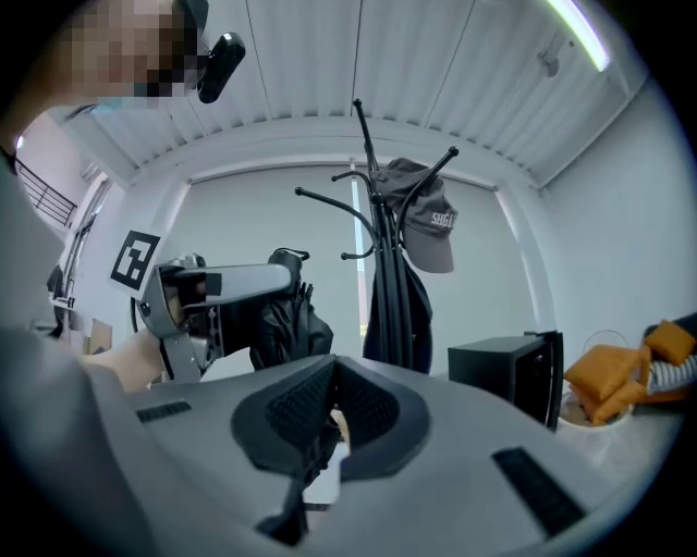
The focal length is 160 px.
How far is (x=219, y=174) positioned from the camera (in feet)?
3.81

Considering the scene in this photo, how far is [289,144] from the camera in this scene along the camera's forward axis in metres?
1.13

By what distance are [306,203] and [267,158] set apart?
0.62 m

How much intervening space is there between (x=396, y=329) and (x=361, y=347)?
27.95 inches

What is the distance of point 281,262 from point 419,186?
1.018 ft

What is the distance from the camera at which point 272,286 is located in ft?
0.44

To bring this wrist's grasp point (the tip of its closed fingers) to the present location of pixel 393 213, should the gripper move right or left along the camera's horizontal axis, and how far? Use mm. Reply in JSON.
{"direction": "right", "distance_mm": 117}

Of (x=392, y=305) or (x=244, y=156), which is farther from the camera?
(x=244, y=156)

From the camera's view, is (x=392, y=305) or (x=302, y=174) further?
(x=302, y=174)

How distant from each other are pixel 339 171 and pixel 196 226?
128.5 cm

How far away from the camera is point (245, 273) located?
0.13 m

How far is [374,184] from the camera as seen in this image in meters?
0.36

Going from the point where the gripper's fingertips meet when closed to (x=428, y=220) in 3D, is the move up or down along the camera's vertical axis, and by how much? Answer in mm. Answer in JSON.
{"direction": "up", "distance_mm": 168}

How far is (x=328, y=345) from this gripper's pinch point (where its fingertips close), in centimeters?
6.6

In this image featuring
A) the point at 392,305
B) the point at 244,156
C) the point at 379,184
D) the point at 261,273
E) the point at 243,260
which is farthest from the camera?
the point at 244,156

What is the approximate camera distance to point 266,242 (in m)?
1.05

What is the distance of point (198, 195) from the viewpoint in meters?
1.14

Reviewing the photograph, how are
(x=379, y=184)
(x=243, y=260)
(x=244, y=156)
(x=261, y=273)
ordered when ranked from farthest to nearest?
(x=244, y=156), (x=243, y=260), (x=379, y=184), (x=261, y=273)

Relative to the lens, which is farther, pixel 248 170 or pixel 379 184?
pixel 248 170

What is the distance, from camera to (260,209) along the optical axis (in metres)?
1.12

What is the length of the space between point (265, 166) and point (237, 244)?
0.75 m

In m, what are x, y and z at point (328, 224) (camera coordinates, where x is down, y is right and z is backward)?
(-0.373, -0.106, -1.104)

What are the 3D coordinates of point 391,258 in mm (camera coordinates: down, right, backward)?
(-39, 93, -311)

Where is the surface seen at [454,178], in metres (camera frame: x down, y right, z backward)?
(-0.981, 1.094, -1.293)

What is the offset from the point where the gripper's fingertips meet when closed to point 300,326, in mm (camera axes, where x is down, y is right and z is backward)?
(-6, -35, -44)

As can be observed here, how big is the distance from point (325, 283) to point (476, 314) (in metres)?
1.11

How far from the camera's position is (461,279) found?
105.6 centimetres
